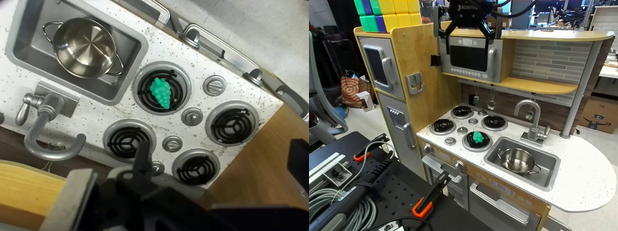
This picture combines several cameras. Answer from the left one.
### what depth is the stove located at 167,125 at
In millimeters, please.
624 mm

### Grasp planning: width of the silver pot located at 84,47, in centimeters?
12.7 cm

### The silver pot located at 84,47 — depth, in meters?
0.559 m

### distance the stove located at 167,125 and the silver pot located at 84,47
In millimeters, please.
258 mm

